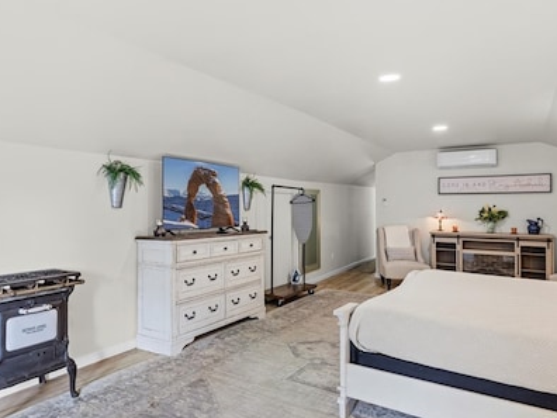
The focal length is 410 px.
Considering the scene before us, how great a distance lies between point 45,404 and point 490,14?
12.1 feet

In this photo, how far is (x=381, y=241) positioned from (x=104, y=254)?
4.82 meters

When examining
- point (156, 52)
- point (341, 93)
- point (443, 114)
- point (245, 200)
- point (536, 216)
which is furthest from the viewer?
point (536, 216)

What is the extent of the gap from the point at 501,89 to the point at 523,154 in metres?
3.65

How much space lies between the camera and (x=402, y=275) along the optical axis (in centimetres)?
665

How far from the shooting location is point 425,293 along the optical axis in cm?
335

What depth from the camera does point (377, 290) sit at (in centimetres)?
707

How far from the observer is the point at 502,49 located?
2701 millimetres

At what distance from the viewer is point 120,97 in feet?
10.1

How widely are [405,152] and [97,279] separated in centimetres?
574

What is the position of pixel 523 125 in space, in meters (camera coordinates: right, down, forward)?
(2.95, -1.01, 5.30)

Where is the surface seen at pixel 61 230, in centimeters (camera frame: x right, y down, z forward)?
(-185, 18, 333)

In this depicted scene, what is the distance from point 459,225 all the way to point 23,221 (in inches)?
255

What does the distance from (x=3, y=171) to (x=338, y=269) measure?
22.1 feet

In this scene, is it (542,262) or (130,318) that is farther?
(542,262)

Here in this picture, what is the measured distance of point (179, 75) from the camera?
3077 millimetres

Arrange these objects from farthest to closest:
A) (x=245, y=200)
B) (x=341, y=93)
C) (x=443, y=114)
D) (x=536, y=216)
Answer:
(x=536, y=216) > (x=245, y=200) > (x=443, y=114) > (x=341, y=93)

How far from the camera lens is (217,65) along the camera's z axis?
294 cm

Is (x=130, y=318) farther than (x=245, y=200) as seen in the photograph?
No

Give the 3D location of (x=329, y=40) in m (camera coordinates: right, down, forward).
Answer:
(0.30, -1.02, 2.50)

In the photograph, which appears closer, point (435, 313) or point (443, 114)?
point (435, 313)

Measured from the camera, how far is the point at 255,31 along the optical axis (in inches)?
92.5

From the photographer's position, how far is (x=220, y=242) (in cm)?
447
